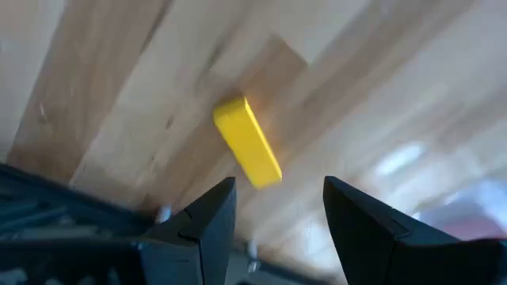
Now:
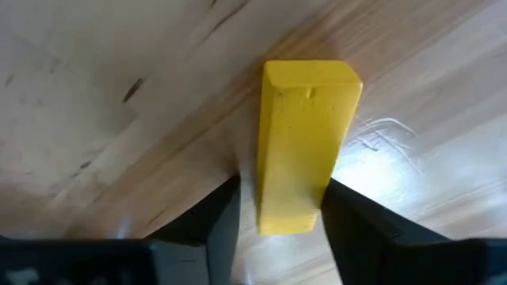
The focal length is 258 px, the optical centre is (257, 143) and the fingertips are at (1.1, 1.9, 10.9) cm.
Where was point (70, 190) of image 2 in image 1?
[145, 173]
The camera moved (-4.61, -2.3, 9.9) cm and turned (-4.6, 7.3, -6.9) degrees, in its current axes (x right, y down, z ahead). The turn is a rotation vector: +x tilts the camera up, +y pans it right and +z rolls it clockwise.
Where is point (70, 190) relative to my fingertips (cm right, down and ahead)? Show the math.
Same point in image 1: (145, 173)
Lens distortion: small
Without the rotation = (145, 173) rotated by (4.6, -7.3, 6.9) degrees = (102, 137)
Parallax in y = 137 - 190 = -53 px
Pixels from centre = 137 - 143 = -6 px
Depth = (focal length * move down - pixels from centre * move ahead) / parallax = (258 * (-2.3) - (-6) * 9.9) / (-53) = (-593.4 - (-59.4)) / (-53) = -534 / (-53) = 10.1 cm
Right of the camera = (x - centre x) * depth / focal length = (70 - 257) * 10.1 / 258 = -7.3 cm
Down from the camera = (y - centre y) * depth / focal length = (190 - 143) * 10.1 / 258 = 1.8 cm
Offset = (right, down, depth) - fingertips = (-7.3, 1.8, 10.1) - (1.1, 1.9, 10.9) = (-8.4, -0.1, -0.8) cm
If I closed now, would that point be between the fingertips? no
